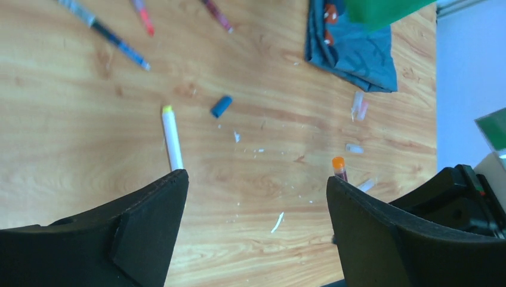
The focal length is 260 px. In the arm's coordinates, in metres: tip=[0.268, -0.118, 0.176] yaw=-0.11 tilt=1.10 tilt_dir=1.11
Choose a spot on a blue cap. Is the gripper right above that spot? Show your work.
Blue cap: at (222, 104)
Spot straight below the gripper: (174, 176)
Offset right in the image ≈ 0.051 m
Offset up in the image ≈ 0.088 m
Image right, in the arm's axes = (cos(yaw), sin(yaw)) = (cos(-0.11), sin(-0.11)) = (0.994, -0.110)
Image up, in the arm's axes = (-sin(yaw), cos(yaw)) = (0.110, 0.994)
Move = offset right × image right + offset up × image up = 0.051 × (0.994, -0.110) + 0.088 × (0.110, 0.994) = (0.060, 0.082) m
New position = tip + move = (0.268, -0.118) + (0.060, 0.082) = (0.328, -0.036) m
Distance to move = √(0.060² + 0.082²) = 0.102 m
Lined up (within 0.02 m)? 0.102 ≥ 0.02, so no
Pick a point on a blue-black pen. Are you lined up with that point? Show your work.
Blue-black pen: at (134, 55)
Spot straight below the gripper: (174, 176)
Offset right in the image ≈ -0.052 m
Offset up in the image ≈ 0.123 m
Image right, in the arm's axes = (cos(yaw), sin(yaw)) = (cos(-0.11), sin(-0.11)) = (0.994, -0.110)
Image up, in the arm's axes = (-sin(yaw), cos(yaw)) = (0.110, 0.994)
Move = offset right × image right + offset up × image up = -0.052 × (0.994, -0.110) + 0.123 × (0.110, 0.994) = (-0.038, 0.128) m
New position = tip + move = (0.268, -0.118) + (-0.038, 0.128) = (0.230, 0.010) m
Distance to move = √((-0.038)² + 0.128²) = 0.134 m
Lined up (within 0.02 m)? 0.134 ≥ 0.02, so no
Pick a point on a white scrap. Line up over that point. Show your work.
White scrap: at (281, 214)
Spot straight below the gripper: (174, 176)
Offset right in the image ≈ 0.160 m
Offset up in the image ≈ -0.053 m
Image right, in the arm's axes = (cos(yaw), sin(yaw)) = (cos(-0.11), sin(-0.11)) = (0.994, -0.110)
Image up, in the arm's axes = (-sin(yaw), cos(yaw)) = (0.110, 0.994)
Move = offset right × image right + offset up × image up = 0.160 × (0.994, -0.110) + (-0.053) × (0.110, 0.994) = (0.153, -0.070) m
New position = tip + move = (0.268, -0.118) + (0.153, -0.070) = (0.421, -0.188) m
Distance to move = √(0.153² + (-0.070)²) = 0.168 m
Lined up before moving (within 0.02 m)? 0.168 ≥ 0.02, so no
